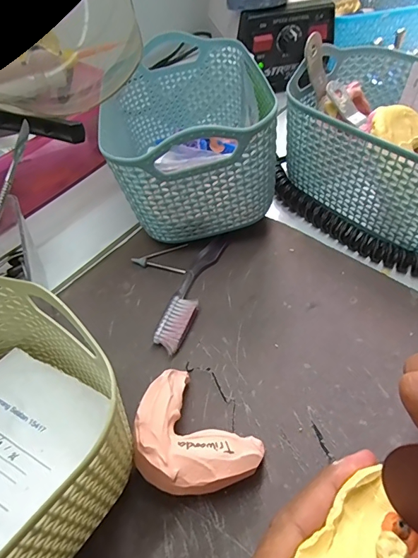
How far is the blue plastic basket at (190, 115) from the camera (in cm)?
31.6
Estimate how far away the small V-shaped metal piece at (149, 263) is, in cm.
29.6
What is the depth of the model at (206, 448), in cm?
20.1
